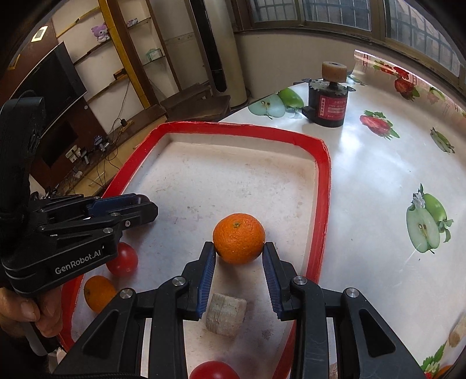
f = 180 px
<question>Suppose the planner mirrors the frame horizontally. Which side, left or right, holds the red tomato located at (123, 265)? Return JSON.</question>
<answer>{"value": "right"}</answer>
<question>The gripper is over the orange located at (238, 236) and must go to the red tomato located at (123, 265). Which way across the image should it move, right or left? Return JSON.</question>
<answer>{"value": "left"}</answer>
